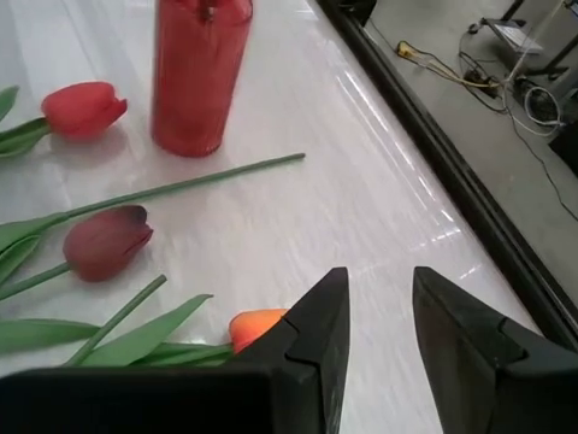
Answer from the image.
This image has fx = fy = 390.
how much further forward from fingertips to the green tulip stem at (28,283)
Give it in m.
0.082 metres

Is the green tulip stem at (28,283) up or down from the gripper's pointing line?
Down

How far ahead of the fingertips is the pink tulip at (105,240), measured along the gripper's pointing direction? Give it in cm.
9.8 centimetres

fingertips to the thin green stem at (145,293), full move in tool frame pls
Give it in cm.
12.5 centimetres left, then 6.1 centimetres down, then 9.6 centimetres forward

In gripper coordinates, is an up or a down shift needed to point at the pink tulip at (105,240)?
Down

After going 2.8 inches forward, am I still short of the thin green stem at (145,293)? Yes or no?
Yes

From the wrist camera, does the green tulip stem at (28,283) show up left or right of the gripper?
Left

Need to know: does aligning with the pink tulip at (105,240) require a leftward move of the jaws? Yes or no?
Yes

